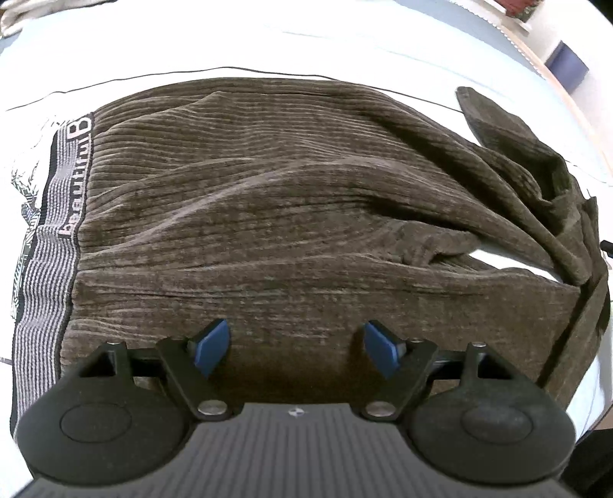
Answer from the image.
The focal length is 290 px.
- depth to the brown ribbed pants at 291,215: 17.8 cm
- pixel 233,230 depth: 17.2 cm
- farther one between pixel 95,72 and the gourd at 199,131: can't see any gourd
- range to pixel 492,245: 22.6 cm
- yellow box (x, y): not in view
